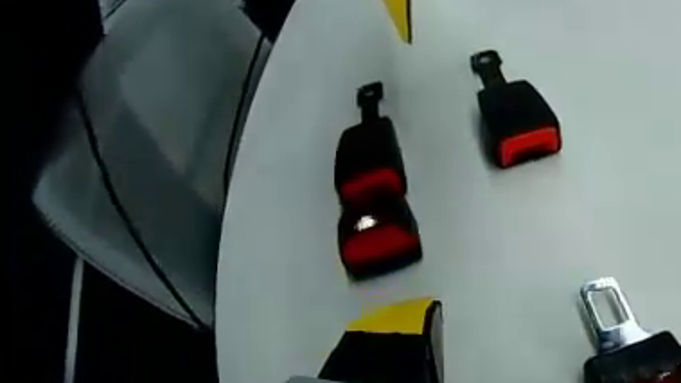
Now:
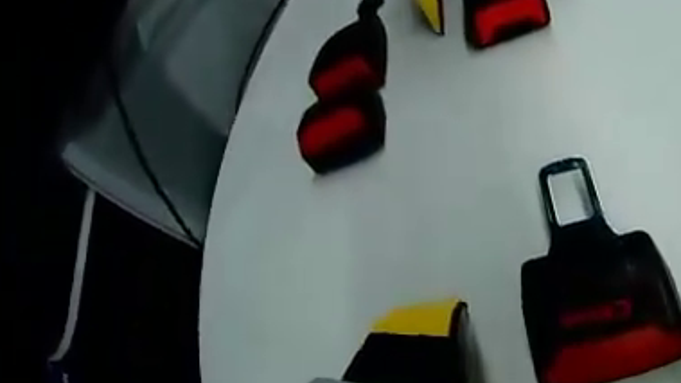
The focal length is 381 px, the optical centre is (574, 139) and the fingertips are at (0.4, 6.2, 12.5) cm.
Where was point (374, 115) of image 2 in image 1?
[410, 228]
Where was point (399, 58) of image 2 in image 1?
[414, 162]
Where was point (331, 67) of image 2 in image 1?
[357, 176]
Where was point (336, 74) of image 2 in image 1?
[364, 183]
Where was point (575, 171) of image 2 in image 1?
[609, 289]
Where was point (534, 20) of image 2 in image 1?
[548, 148]
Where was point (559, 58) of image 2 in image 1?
[571, 186]
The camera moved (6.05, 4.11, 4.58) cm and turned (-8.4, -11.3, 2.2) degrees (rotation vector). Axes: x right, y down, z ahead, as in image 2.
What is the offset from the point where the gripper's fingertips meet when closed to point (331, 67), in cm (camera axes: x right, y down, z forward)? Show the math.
In image 1: (357, 176)
Lens distortion: too large to triangulate
Depth by eye ~ 20.5 cm
Right of the camera ~ -15.5 cm
Down from the camera ~ -4.6 cm
From the fingertips = (right, down, depth) - fingertips = (-15.5, -4.6, 20.5) - (0.4, 6.2, 12.5) = (-15.9, -10.8, 8.0) cm
Between the fingers? no
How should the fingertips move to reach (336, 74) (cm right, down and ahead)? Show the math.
In image 1: (364, 183)
Lens distortion: too large to triangulate
Depth by eye ~ 20.6 cm
Right of the camera ~ -15.1 cm
Down from the camera ~ -4.1 cm
From the fingertips = (right, down, depth) - fingertips = (-15.1, -4.1, 20.6) - (0.4, 6.2, 12.5) = (-15.5, -10.3, 8.1) cm
Between the fingers? no
